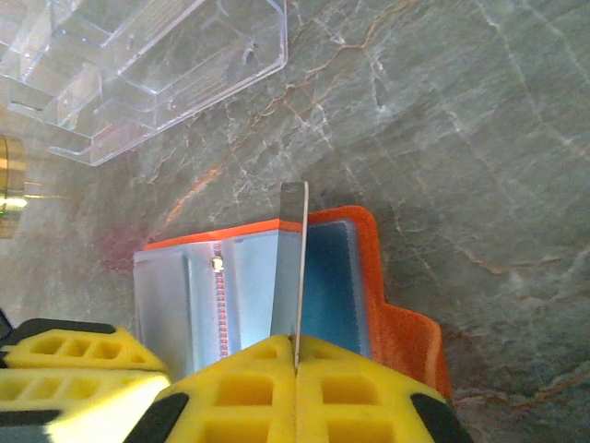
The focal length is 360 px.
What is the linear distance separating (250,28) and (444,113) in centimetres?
9.7

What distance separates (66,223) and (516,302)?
1.086ft

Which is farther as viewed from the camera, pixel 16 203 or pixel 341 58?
pixel 16 203

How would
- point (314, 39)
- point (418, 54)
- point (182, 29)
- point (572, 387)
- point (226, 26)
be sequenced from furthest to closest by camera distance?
point (182, 29) > point (226, 26) > point (314, 39) > point (418, 54) > point (572, 387)

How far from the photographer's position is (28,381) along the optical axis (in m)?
0.130

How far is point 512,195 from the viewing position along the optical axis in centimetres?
8.5

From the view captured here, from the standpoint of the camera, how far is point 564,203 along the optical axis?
78mm

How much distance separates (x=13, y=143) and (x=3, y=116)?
0.098m

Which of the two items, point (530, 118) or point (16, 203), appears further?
point (16, 203)

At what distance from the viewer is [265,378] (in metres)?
0.070

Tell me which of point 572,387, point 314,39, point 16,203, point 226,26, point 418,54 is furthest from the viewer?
point 16,203

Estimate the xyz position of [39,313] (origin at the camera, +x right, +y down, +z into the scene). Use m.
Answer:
(-0.251, 0.092, 0.345)

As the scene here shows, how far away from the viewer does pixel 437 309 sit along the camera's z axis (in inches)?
3.75

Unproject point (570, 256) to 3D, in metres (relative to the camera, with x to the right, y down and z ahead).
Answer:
(0.059, 0.008, 0.077)

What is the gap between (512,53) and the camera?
0.283ft

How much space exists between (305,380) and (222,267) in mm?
89

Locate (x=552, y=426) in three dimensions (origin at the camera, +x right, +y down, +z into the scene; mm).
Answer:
(55, 45, 78)

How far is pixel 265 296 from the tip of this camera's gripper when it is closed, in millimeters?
42

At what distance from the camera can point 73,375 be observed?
5.31 inches

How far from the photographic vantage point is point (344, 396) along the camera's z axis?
0.237ft

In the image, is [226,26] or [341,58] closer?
[341,58]

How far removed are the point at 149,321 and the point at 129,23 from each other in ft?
0.512

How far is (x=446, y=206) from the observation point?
3.74 inches

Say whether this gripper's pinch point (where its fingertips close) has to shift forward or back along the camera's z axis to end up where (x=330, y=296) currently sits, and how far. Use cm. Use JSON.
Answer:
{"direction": "forward", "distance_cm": 2.2}

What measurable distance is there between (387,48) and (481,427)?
0.106 m

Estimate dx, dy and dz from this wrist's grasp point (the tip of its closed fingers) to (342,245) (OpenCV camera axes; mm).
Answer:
(13, -27, 20)

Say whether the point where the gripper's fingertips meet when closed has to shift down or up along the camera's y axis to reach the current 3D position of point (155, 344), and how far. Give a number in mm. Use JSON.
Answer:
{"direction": "down", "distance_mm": 26}
